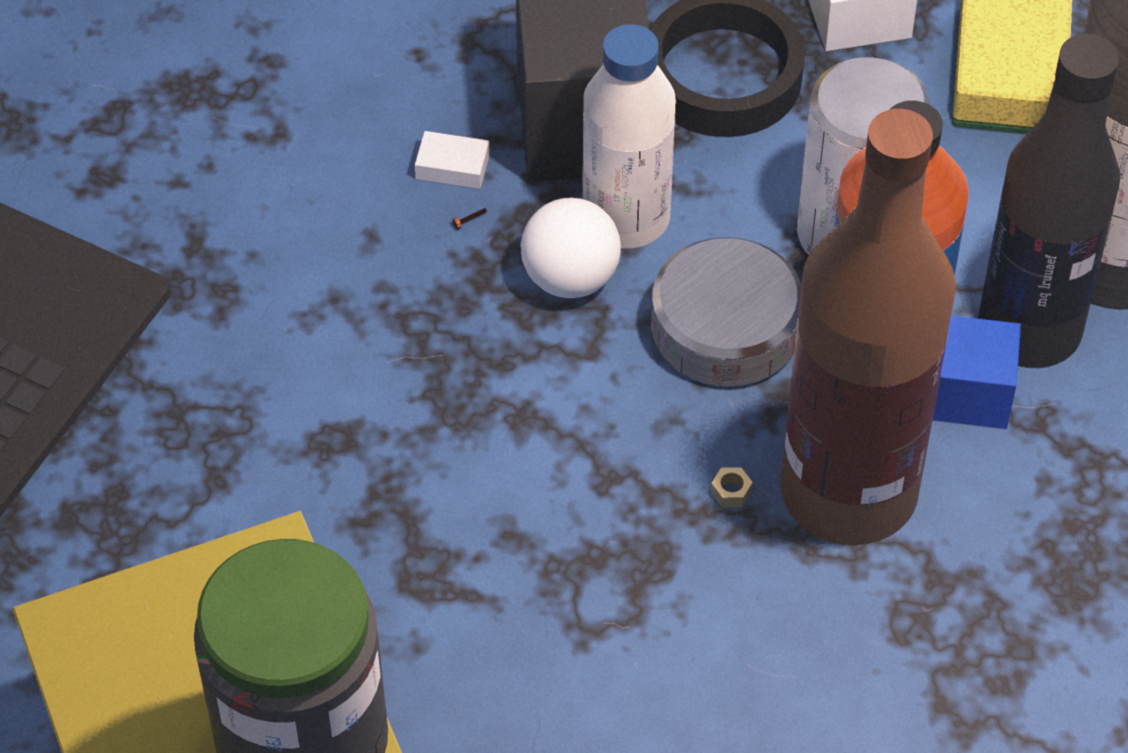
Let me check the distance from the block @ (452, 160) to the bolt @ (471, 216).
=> 0.04 m
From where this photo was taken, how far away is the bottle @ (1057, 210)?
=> 1.54 m
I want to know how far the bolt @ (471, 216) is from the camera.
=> 1.71 m
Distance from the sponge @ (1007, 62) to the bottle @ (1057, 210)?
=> 0.22 m
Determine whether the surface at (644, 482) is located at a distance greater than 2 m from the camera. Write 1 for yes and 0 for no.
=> 0
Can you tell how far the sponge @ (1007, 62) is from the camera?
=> 1.74 m
